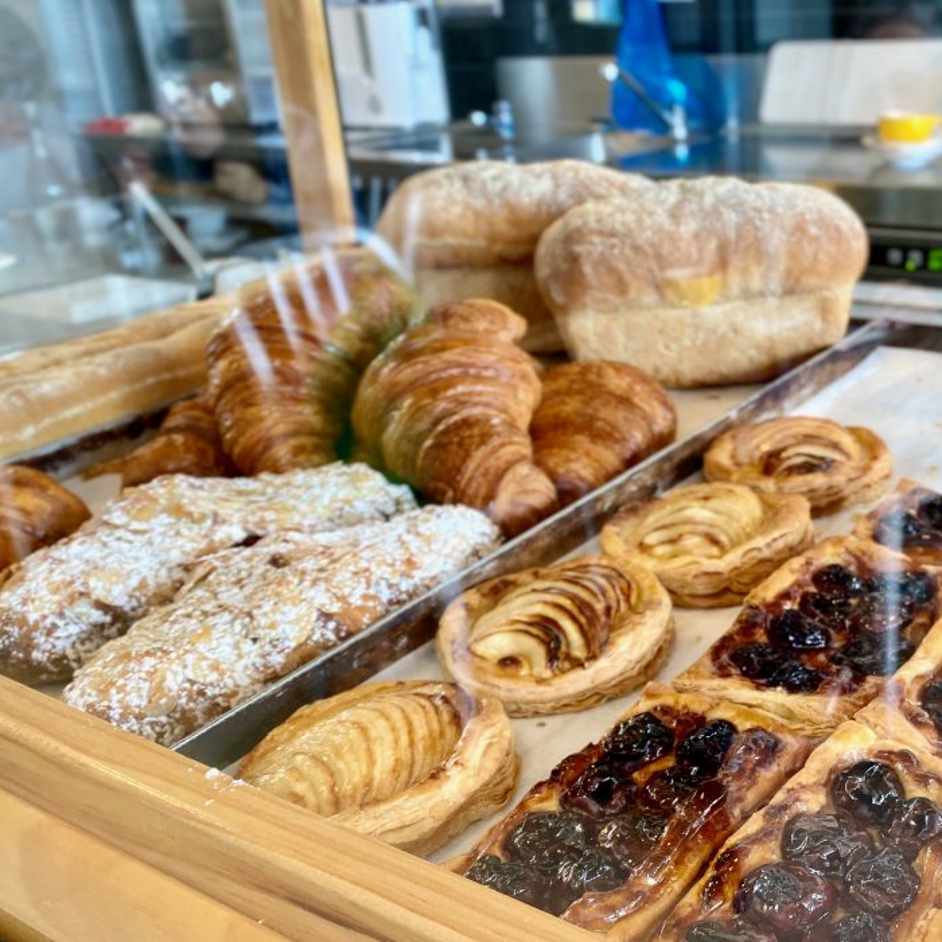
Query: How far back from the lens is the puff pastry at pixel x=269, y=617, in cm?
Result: 64.7 centimeters.
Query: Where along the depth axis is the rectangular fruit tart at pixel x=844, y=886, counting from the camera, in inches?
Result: 19.4 inches.
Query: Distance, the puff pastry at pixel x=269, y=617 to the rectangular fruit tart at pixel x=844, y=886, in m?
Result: 0.262 meters.
